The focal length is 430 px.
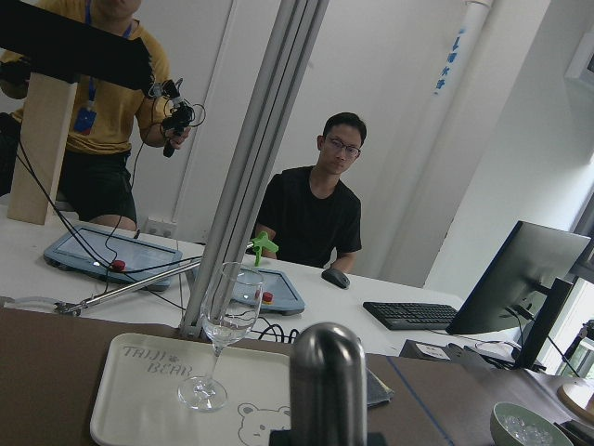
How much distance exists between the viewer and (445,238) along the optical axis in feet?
7.875

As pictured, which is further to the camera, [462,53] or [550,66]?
[462,53]

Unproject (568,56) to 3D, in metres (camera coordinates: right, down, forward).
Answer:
(1.407, -0.878, 2.228)

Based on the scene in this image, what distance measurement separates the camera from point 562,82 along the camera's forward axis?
2275 millimetres

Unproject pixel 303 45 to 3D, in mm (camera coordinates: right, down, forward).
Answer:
(8, -260, 623)

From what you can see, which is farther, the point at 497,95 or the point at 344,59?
the point at 344,59

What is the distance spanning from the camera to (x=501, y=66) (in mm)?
2261

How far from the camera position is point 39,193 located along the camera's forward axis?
1181 mm

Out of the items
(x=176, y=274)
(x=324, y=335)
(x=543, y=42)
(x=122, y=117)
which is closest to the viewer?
(x=324, y=335)

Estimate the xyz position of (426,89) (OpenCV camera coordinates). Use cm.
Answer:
(79.7, -83.8, 266.6)

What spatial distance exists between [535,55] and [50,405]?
2.465 meters

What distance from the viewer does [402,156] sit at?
276.2 centimetres

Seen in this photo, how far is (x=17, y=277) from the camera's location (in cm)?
92.2

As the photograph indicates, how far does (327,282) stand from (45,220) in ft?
2.900

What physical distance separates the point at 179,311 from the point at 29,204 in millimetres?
555

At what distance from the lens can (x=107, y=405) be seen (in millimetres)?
538

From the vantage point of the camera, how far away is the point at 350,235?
1967mm

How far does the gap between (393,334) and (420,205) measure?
1.469m

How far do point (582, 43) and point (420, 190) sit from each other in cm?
110.6

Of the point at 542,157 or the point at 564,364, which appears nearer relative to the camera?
the point at 564,364

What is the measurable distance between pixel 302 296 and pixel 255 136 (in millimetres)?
744

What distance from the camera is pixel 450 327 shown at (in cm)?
103.7

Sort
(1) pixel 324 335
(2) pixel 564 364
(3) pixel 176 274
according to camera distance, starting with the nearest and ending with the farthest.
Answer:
(1) pixel 324 335 → (3) pixel 176 274 → (2) pixel 564 364
